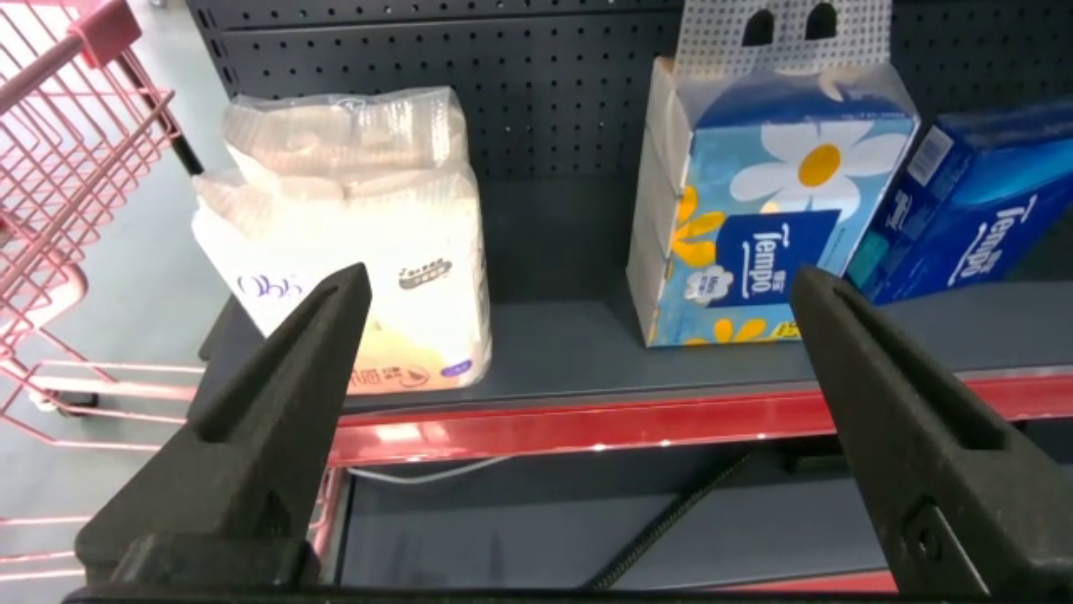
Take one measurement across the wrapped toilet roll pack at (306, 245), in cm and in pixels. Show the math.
True size ≈ 15.5 cm
Edges: (205, 252), (481, 233)
Apparent size = √((481 - 205)² + (252 - 233)²) = 277 px
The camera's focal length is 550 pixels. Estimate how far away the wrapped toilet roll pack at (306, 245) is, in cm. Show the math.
Depth = focal length × true size / apparent size = 550 × 15.5 / 277 = 30.8 cm
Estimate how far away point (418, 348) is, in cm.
36.2
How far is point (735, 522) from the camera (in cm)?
67.1
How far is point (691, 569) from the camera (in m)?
0.641
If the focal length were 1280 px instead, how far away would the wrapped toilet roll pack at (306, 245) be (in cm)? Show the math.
Depth = focal length × true size / apparent size = 1280 × 15.5 / 277 = 71.6 cm
